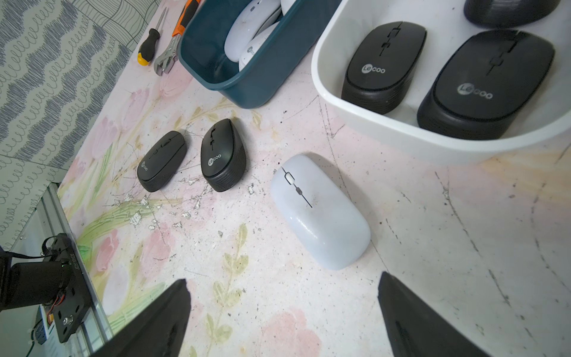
**Question:** Where does the loose white mouse located at (321,213) sit laterally compared with the fingertips?
**Answer:** 3.3 centimetres to the right

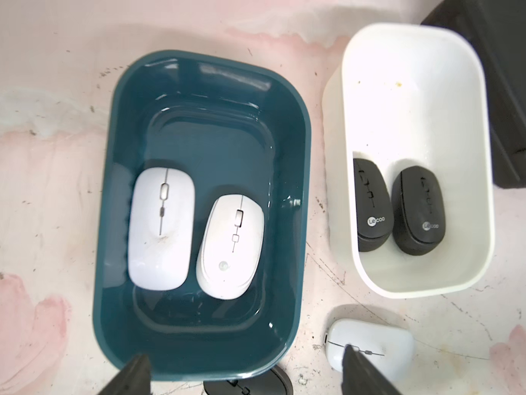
**Question:** Where does the white box located at (413,79) sit laterally compared with the fingertips?
**Answer:** 20.3 centimetres to the right

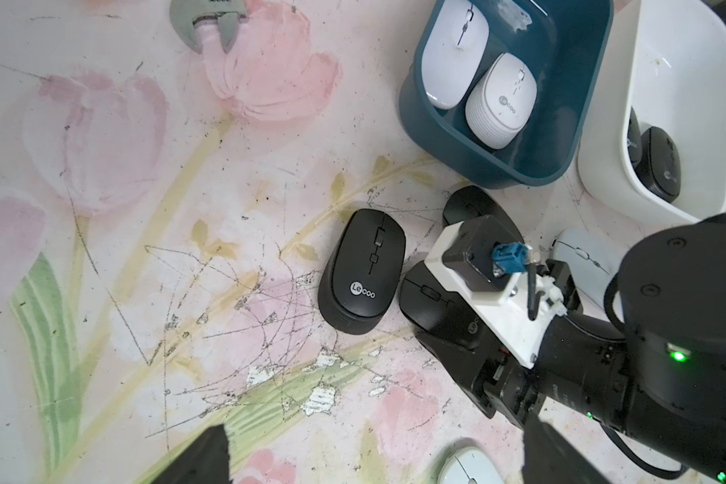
**Question:** Where does the white box located at (605,131) sit laterally compared with the fingertips?
**Answer:** 23.5 centimetres to the right

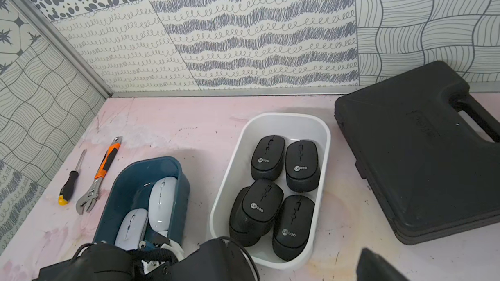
**Question:** Where does the white round-cornered plastic bin located at (285,118) sit laterally compared with the fingertips?
**Answer:** 11.3 centimetres to the right

